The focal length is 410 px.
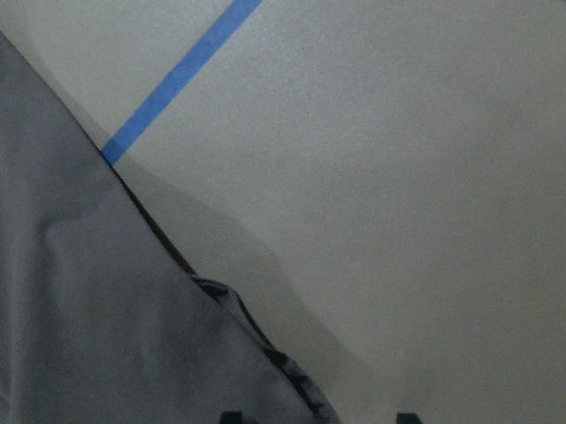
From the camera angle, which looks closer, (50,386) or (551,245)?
(551,245)

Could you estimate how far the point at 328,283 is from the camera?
0.166m

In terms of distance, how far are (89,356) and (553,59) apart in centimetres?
22.9

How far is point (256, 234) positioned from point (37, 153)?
0.352 feet

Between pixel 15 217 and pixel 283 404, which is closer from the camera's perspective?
pixel 283 404

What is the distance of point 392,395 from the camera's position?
15.8 centimetres

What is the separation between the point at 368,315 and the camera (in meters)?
0.162

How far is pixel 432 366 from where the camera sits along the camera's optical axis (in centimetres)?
15.6

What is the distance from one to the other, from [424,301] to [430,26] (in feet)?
0.358

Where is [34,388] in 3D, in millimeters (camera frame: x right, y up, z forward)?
(-117, -83, 191)

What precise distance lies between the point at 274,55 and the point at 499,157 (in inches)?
3.96

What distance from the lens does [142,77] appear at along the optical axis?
18.7 centimetres

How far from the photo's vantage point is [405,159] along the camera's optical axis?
0.163 metres

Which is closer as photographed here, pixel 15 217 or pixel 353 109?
pixel 353 109

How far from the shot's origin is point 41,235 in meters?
0.188

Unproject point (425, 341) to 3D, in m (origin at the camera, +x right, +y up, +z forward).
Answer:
(0.054, -0.050, 0.157)

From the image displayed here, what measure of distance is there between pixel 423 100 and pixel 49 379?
20.7cm

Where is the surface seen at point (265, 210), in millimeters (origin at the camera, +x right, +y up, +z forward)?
(-8, 0, 173)

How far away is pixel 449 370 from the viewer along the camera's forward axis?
0.507 feet

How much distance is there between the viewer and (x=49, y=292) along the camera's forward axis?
0.622ft

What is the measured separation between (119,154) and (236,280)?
0.260 ft
